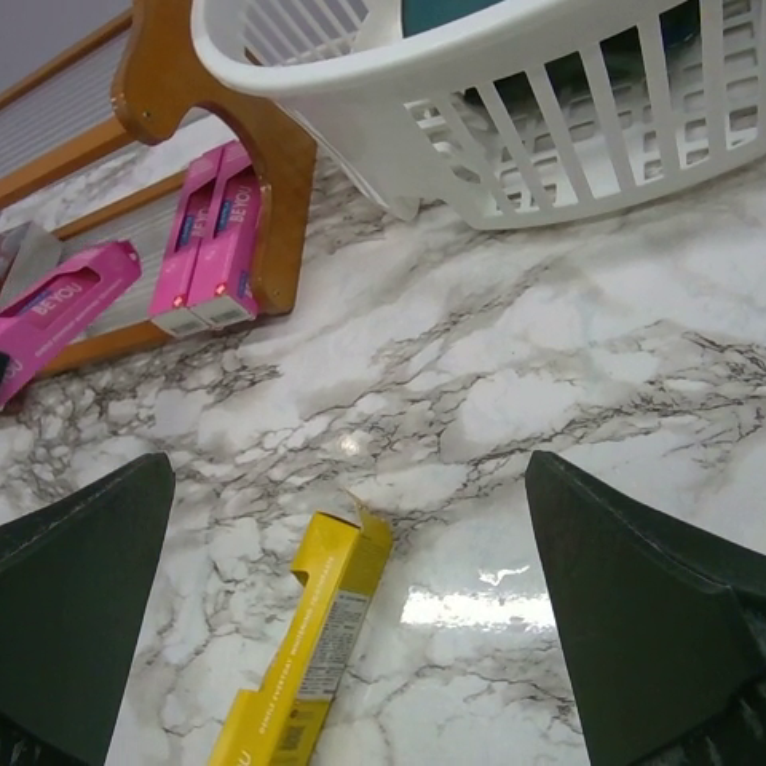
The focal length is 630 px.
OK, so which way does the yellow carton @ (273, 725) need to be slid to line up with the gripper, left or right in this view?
Right.
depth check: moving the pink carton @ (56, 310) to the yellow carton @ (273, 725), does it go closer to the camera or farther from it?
Closer.
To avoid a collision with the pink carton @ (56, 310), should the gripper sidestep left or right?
Right.
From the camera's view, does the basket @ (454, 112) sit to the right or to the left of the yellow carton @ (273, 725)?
Right.
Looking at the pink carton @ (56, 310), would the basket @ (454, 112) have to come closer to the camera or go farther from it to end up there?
Farther.
